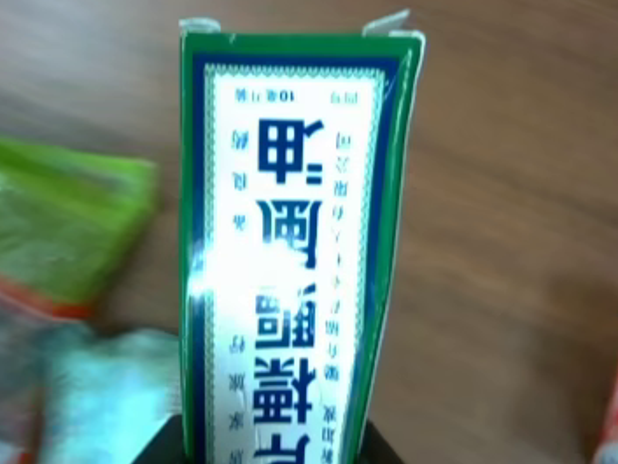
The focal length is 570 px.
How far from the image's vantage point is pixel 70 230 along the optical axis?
0.245m

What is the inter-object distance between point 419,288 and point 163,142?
136 mm

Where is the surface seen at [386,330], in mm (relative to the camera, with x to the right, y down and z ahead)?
(33, 43, 251)

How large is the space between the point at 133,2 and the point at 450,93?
6.22 inches

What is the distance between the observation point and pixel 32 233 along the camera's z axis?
0.797ft

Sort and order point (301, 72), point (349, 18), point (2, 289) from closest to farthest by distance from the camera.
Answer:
1. point (301, 72)
2. point (2, 289)
3. point (349, 18)

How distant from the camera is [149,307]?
10.27 inches

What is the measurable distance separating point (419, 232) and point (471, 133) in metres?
0.049

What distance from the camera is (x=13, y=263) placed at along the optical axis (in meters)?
0.240

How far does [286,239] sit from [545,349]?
20.7 centimetres

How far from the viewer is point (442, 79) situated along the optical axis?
25.7 centimetres

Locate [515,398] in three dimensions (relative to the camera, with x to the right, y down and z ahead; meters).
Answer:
(0.087, 0.070, 0.244)

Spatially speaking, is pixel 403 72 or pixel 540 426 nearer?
pixel 403 72

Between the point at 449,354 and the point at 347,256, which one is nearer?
the point at 347,256

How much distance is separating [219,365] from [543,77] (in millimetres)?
230

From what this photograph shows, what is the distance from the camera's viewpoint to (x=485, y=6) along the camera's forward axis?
258 millimetres

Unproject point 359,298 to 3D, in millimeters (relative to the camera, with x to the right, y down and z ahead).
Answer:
(6, 9, 74)

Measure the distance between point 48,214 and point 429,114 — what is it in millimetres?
175

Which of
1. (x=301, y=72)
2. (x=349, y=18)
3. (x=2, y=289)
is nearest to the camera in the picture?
(x=301, y=72)

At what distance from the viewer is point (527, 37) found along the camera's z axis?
10.06 inches

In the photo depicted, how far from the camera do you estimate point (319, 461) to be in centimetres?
7.7

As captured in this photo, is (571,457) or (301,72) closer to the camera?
(301,72)

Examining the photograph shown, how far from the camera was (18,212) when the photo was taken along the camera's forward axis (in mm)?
244
